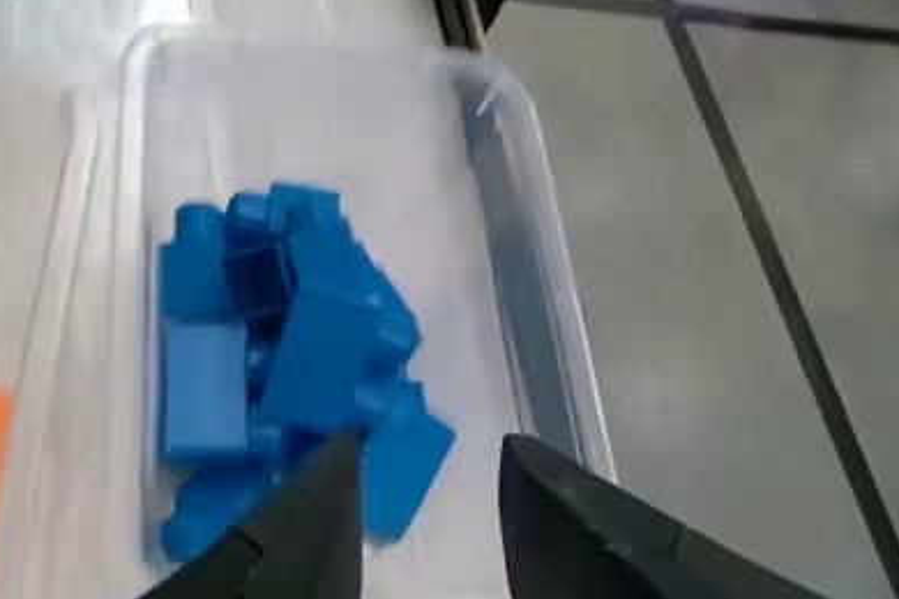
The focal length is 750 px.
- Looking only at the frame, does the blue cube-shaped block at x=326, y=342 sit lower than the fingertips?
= no
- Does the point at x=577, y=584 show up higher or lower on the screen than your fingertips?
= lower
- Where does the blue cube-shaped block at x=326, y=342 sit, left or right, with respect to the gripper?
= left
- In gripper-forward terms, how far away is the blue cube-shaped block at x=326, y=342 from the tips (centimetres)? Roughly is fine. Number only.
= 22
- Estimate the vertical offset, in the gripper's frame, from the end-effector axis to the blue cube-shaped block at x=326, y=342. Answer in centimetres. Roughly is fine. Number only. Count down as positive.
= 6
